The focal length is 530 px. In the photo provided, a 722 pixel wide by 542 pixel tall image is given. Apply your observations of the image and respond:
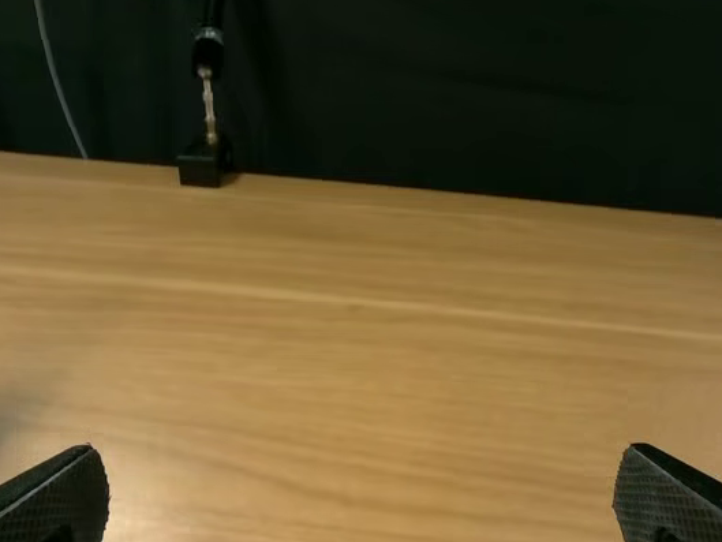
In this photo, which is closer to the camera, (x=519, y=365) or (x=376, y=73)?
(x=519, y=365)

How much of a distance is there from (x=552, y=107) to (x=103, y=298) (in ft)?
1.765

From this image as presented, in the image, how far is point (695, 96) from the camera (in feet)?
2.008

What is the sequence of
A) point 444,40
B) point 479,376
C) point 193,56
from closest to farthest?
point 479,376
point 193,56
point 444,40

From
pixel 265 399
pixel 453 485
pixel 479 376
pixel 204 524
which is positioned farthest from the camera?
pixel 479 376

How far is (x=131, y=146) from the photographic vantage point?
0.756m

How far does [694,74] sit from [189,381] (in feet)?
2.059

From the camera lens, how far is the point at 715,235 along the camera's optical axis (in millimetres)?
562

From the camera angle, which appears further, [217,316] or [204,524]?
[217,316]

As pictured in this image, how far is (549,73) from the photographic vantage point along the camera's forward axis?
62.5cm

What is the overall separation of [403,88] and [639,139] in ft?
0.965

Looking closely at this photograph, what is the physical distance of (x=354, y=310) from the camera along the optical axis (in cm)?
41.6

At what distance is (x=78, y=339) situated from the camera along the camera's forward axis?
369 millimetres

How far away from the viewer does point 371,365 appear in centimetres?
36.4

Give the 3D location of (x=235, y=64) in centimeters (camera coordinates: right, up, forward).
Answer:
(-16.0, 26.4, 67.9)

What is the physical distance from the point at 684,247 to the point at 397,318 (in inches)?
12.96

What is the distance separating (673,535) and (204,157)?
57.2 centimetres

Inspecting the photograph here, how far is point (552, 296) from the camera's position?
44.6 centimetres

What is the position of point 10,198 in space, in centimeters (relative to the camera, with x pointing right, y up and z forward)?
(-36.5, 7.5, 54.4)

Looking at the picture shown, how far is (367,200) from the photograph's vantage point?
1.930ft

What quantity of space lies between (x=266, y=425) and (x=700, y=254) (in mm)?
460

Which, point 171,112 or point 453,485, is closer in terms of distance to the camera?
point 453,485

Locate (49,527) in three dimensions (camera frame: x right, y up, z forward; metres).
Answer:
(-0.047, -0.039, 0.078)
